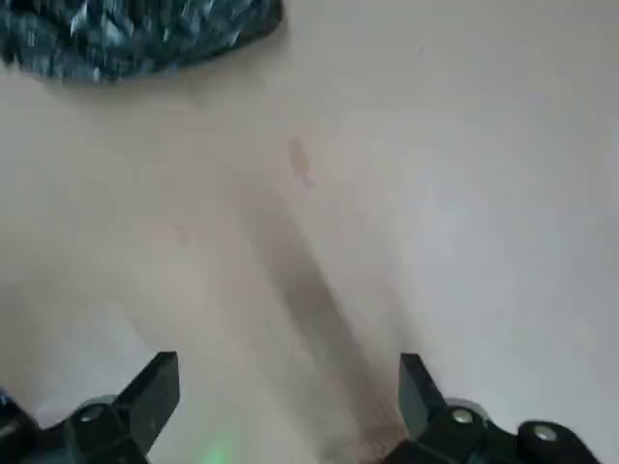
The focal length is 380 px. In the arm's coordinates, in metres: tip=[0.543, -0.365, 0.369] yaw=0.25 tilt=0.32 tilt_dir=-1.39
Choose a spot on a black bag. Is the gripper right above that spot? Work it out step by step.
Black bag: at (98, 41)
Where the gripper would land: (315, 152)
Error right in the image ≈ -0.241 m
Error up in the image ≈ 0.134 m
Image right, in the arm's axes = (cos(yaw), sin(yaw)) = (cos(0.25), sin(0.25)) = (0.969, 0.247)
Image up, in the arm's axes = (-sin(yaw), cos(yaw)) = (-0.247, 0.969)
Move = error right × image right + error up × image up = -0.241 × (0.969, 0.247) + 0.134 × (-0.247, 0.969) = (-0.267, 0.070) m
Goal = tip + move = (0.543, -0.365) + (-0.267, 0.070) = (0.276, -0.295) m
Distance to move = √((-0.267)² + 0.070²) = 0.276 m
Lined up (within 0.02 m)? 0.276 ≥ 0.02, so no
